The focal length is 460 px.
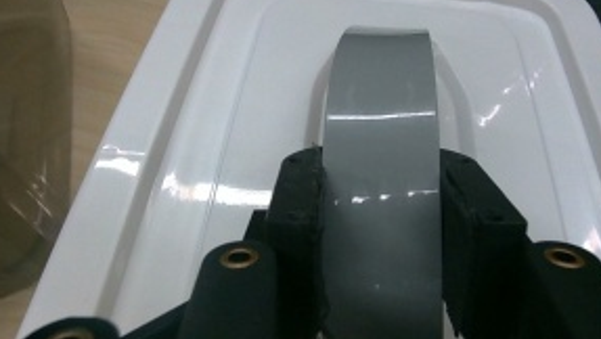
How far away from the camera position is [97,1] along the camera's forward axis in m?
0.326

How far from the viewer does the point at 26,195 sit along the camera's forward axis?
0.197 meters

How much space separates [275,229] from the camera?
0.248 ft

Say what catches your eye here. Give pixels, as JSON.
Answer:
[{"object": "white box lid", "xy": [239, 93]}]

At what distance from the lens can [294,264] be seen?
7.7 centimetres

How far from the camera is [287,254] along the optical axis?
3.00 inches

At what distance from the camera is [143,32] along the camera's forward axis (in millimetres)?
310

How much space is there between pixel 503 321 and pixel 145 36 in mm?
293

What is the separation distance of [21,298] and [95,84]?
0.130 metres

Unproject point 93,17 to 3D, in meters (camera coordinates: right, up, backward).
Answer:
(-0.141, 0.104, -0.317)

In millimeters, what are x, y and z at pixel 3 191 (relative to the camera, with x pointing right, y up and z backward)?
(-109, -8, -176)

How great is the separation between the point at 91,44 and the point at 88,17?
2.7cm

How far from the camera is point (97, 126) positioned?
0.268m

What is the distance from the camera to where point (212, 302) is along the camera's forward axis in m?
0.063
